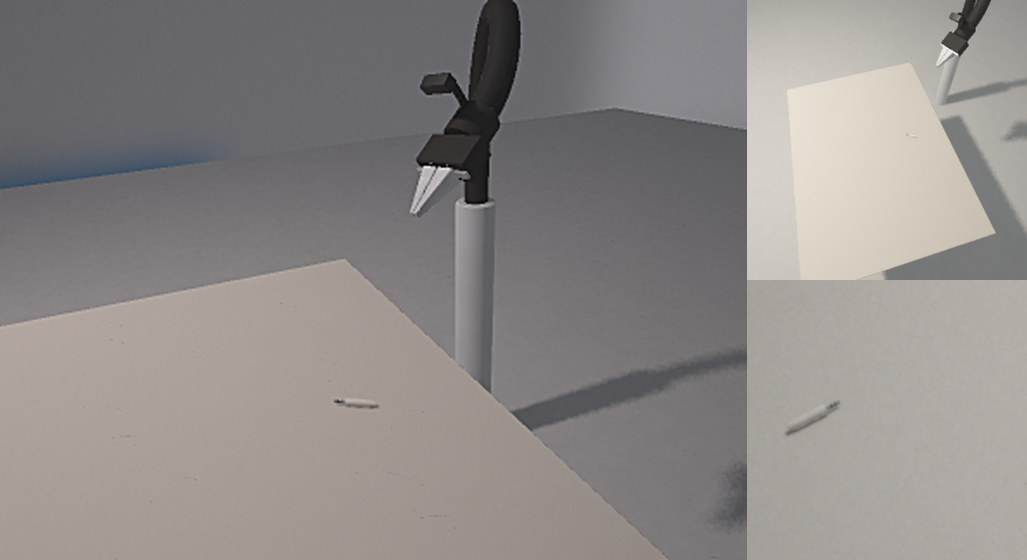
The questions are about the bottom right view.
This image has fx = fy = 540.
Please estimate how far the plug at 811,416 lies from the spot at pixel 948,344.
That's roughly 14.9 cm.

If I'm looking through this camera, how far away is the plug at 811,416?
It's about 48.8 cm away.

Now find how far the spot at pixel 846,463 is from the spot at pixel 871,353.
Around 14.4 cm.

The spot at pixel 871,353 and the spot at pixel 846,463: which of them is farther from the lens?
the spot at pixel 871,353

